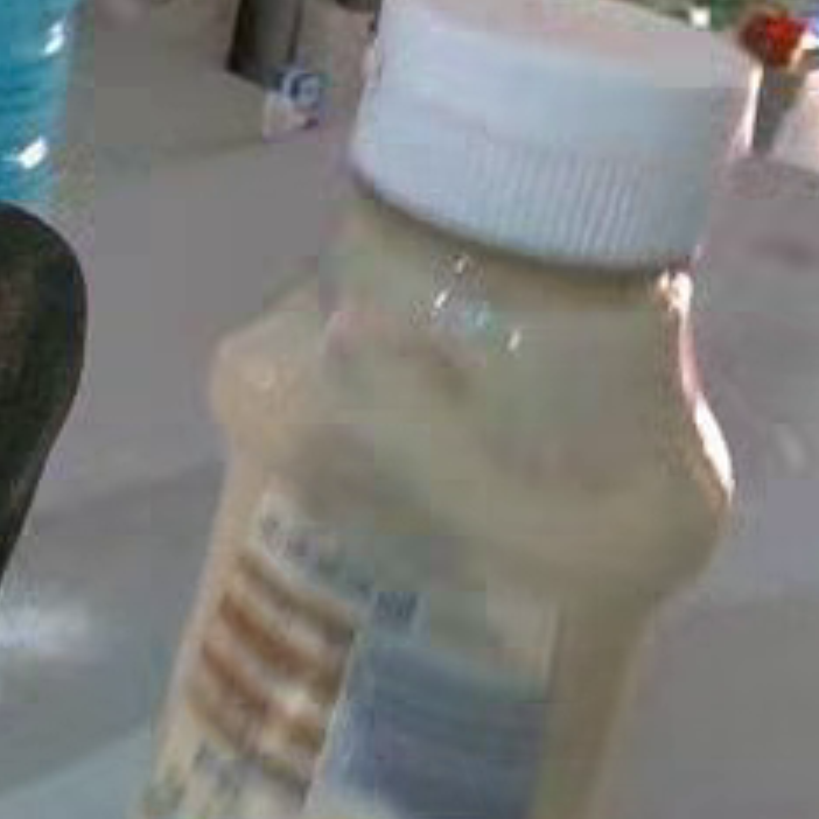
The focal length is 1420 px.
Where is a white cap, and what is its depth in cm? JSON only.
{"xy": [551, 127], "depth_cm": 13.3}
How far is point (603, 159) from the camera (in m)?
0.133
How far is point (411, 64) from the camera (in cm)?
13.8
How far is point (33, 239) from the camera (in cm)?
9.6
